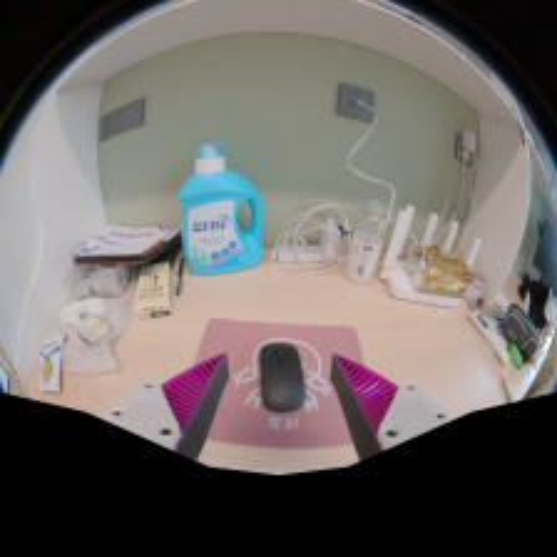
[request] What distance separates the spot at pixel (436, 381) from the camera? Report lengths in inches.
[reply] 10.5 inches.
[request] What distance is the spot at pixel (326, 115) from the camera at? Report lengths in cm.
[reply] 37.7 centimeters.
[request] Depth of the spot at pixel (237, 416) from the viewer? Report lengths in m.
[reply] 0.236 meters.
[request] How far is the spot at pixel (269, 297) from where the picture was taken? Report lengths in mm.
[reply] 429 millimeters.
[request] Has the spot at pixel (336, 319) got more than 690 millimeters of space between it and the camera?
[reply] No.
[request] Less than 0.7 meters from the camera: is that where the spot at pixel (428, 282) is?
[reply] Yes.
